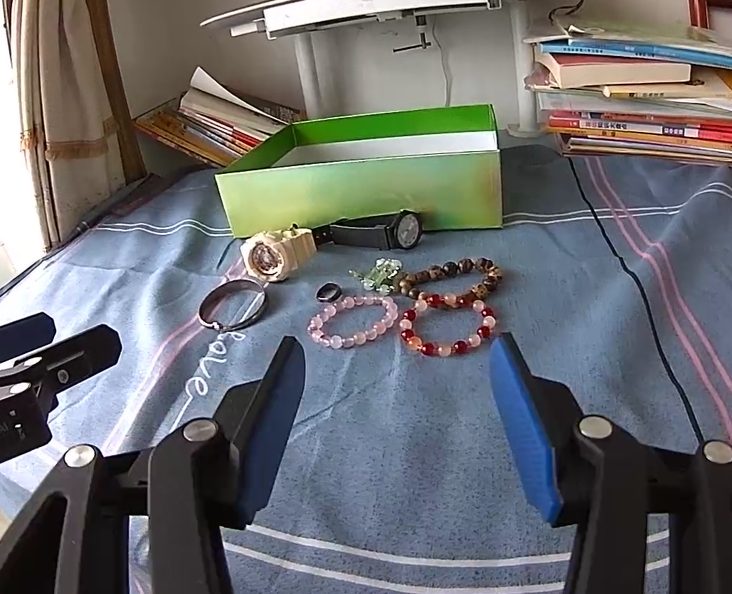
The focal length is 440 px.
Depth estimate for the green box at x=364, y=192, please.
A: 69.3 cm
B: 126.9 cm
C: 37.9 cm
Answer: C: 37.9 cm
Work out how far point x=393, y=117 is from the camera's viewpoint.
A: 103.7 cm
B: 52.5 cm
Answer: B: 52.5 cm
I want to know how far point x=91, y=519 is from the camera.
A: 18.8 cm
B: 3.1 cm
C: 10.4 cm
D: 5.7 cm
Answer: D: 5.7 cm
